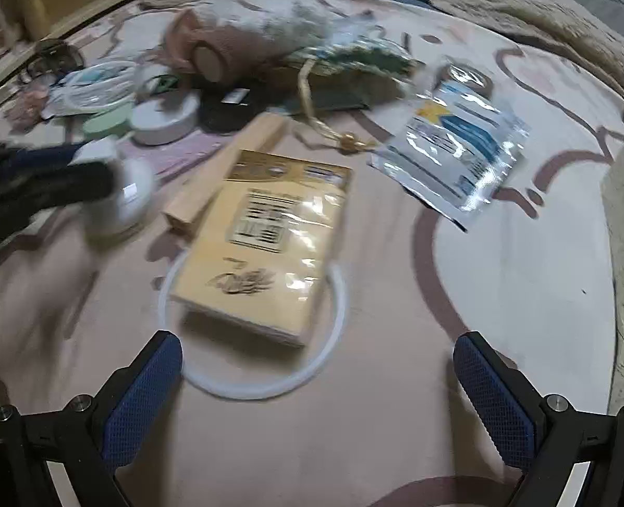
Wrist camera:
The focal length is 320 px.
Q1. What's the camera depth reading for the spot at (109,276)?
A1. 138 mm

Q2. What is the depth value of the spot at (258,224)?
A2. 119 mm

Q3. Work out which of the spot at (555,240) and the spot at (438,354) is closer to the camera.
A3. the spot at (438,354)

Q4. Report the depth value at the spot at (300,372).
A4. 115 mm

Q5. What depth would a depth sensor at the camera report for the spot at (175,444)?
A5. 99 mm

